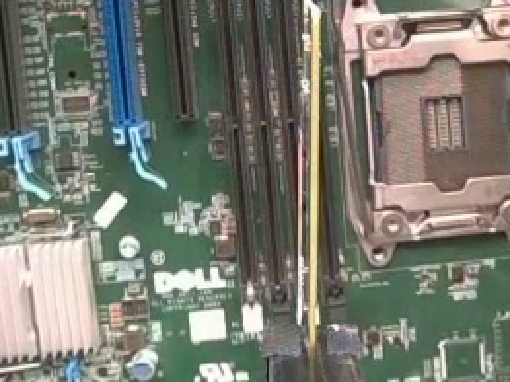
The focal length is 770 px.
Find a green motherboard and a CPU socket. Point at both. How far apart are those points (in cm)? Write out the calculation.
Green motherboard: at (479, 322), depth ≈ 29.8 cm
CPU socket: at (444, 154), depth ≈ 28.9 cm
Difference in the image plane ≈ 6.8 cm
Depth difference = 29.8 - 28.9 = 0.9 cm
Straight-line distance = √(difference in the image plane² + depth difference²) = √(6.8² + 0.9²) = 6.9 cm
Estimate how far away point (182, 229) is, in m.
0.289
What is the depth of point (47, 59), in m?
0.282
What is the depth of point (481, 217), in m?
0.290
